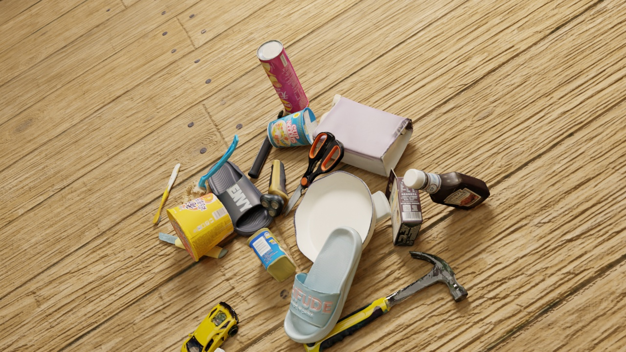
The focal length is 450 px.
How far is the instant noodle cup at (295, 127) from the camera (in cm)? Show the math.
Opposite edges: (267, 127), (316, 127)
Physical size parallel to the image plane ≈ 12.6 cm
Size in pixels = 316 − 267 = 49 px
Depth = focal length × physical size / size in pixels = 450 × 12.6 / 49 = 115.7 cm
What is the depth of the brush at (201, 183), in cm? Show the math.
Opposite edges: (238, 140), (182, 202)
Physical size parallel to the image plane ≈ 20.7 cm
Size in pixels = √((238 − 182)² + (202 − 140)²) = 84 px
Depth = focal length × physical size / size in pixels = 450 × 20.7 / 84 = 110.9 cm
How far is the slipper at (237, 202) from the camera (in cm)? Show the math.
Opposite edges: (228, 160), (267, 227)
Physical size parallel to the image plane ≈ 19.1 cm
Size in pixels = √((267 − 228)² + (227 − 160)²) = 78 px
Depth = focal length × physical size / size in pixels = 450 × 19.1 / 78 = 110.2 cm
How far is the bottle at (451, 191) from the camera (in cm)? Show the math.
Opposite edges: (403, 176), (488, 196)
Physical size parallel to the image plane ≈ 17.1 cm
Size in pixels = √((488 − 403)² + (196 − 176)²) = 87 px
Depth = focal length × physical size / size in pixels = 450 × 17.1 / 87 = 88.4 cm
